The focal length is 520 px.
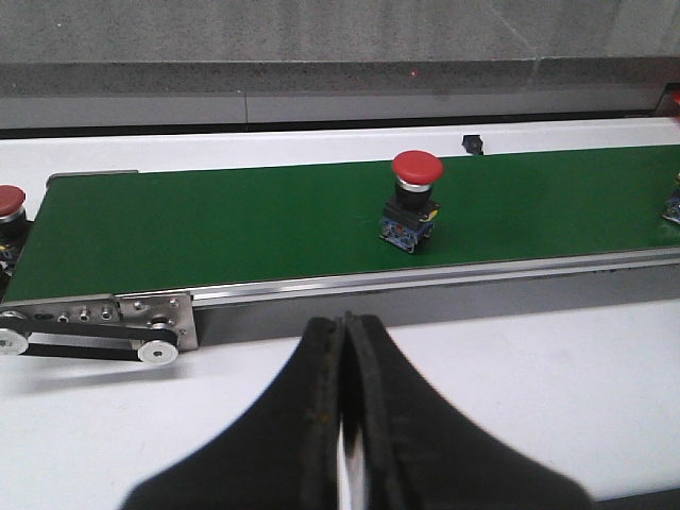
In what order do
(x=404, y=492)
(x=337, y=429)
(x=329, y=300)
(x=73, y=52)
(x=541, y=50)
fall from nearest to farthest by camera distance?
(x=404, y=492) → (x=337, y=429) → (x=329, y=300) → (x=73, y=52) → (x=541, y=50)

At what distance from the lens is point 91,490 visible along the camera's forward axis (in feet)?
1.108

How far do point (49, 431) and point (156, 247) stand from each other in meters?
0.147

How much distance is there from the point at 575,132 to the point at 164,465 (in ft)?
2.100

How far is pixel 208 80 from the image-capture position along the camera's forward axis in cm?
62.0

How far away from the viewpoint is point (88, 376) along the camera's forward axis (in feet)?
1.308

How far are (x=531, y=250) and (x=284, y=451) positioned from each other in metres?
0.398

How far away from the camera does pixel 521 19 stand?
2.505ft

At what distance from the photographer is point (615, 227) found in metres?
0.455

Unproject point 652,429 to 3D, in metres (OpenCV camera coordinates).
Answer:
(0.231, 0.147, 0.389)

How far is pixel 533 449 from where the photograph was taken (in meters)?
0.375

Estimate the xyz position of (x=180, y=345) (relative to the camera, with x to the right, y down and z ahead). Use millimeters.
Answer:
(-127, 90, 413)

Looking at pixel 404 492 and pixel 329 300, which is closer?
pixel 404 492

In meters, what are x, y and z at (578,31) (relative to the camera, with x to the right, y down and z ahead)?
(0.334, -0.281, 0.738)

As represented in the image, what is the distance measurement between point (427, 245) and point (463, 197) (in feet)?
0.258

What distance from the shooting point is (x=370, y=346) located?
0.102 m

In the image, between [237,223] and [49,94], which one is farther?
[49,94]

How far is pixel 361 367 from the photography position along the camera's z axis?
9.4 cm

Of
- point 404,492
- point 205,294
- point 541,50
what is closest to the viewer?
point 404,492

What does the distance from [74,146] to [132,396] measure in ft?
1.202

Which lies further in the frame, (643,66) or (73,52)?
(643,66)

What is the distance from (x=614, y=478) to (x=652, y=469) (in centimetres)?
3.1

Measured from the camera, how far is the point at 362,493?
8.2 centimetres
